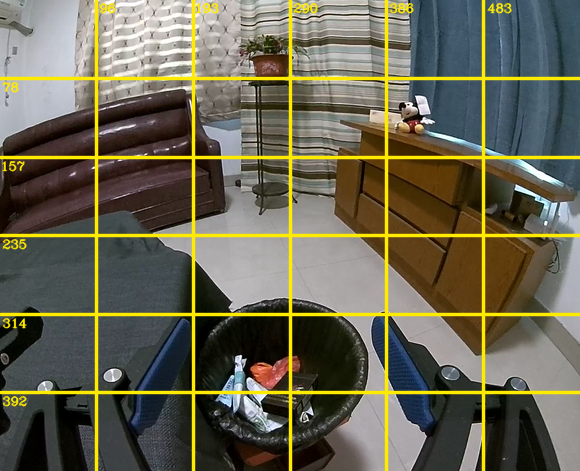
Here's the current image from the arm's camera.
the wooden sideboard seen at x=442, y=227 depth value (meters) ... 0.93
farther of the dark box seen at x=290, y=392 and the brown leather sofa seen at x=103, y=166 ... brown leather sofa
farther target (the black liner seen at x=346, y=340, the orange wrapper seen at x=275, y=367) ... orange wrapper
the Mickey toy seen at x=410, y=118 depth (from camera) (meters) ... 1.16
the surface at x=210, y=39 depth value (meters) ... 1.75
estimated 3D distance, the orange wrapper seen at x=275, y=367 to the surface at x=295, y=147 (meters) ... 1.84
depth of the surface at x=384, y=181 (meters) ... 1.24
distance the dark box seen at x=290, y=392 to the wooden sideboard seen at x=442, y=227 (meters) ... 0.89
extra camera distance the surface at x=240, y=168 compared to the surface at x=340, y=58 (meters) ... 0.71
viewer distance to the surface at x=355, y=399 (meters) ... 0.27
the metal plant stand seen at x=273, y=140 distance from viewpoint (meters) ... 2.03
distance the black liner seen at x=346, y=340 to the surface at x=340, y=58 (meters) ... 1.92
